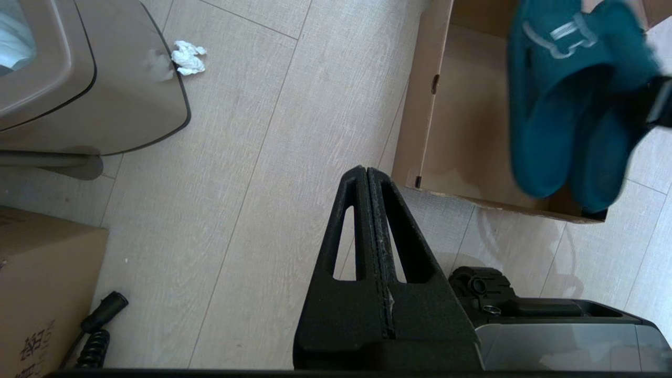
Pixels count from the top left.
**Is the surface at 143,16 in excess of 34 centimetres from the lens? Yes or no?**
yes

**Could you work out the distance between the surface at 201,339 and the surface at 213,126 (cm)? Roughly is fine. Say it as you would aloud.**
thirty-nine centimetres

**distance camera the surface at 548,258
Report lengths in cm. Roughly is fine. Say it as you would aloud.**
seventy-two centimetres

